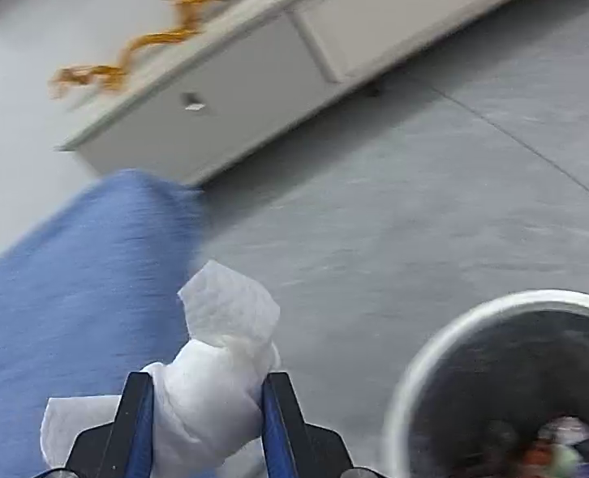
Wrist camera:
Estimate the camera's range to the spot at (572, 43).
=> The estimated depth of the spot at (572, 43) from the camera is 110 cm.
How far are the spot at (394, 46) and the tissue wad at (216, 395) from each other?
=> Going straight from the spot at (394, 46) to the tissue wad at (216, 395) covers 124 cm.
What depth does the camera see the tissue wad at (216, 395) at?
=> Seen from the camera, the tissue wad at (216, 395) lies at a depth of 11 cm.
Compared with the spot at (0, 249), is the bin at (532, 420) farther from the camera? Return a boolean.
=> false
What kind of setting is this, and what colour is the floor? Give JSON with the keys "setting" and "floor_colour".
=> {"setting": "indoor room", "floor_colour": "grey"}
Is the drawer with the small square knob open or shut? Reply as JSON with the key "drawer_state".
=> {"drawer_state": "shut"}
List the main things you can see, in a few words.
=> crumpled white tissue, round bin, blue fabric, low cabinet, orange ornament
